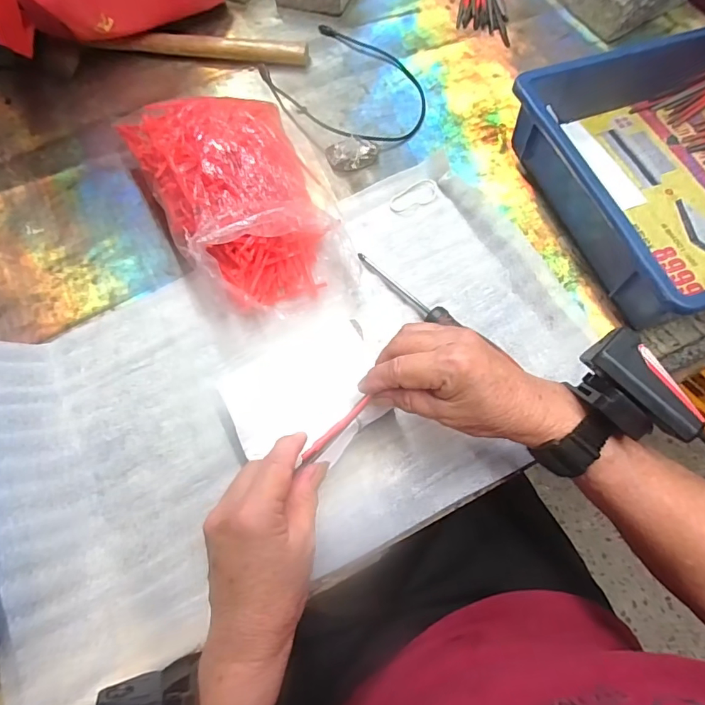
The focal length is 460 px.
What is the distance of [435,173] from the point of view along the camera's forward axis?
49.4 cm

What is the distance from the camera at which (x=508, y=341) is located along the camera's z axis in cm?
42.4

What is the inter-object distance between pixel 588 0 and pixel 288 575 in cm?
74.9

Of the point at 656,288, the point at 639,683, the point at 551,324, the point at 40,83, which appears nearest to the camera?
the point at 639,683

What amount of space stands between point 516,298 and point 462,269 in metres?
0.059

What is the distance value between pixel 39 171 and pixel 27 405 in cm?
28.7

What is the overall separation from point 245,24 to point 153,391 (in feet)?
1.710

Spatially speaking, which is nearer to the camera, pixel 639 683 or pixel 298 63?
pixel 639 683

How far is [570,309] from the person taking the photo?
431 millimetres

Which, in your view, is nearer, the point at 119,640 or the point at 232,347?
the point at 119,640

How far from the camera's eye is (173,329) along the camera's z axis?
435 millimetres

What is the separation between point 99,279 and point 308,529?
0.345 meters

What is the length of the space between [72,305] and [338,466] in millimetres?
307

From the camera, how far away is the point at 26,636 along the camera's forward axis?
313mm

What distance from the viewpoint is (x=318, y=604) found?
0.473m

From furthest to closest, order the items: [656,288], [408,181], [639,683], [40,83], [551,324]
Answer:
[40,83]
[408,181]
[551,324]
[656,288]
[639,683]

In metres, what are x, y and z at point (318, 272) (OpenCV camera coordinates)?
(-0.033, -0.078, 0.446)

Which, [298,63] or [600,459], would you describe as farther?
[298,63]

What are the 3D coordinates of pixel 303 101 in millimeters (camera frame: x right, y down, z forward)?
(-60, -308, 561)

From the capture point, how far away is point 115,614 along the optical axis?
339 mm

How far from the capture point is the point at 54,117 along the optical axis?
54.9 centimetres

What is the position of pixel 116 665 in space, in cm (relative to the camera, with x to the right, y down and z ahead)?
(-16.5, 21.8, 31.9)

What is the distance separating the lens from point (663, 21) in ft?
2.032
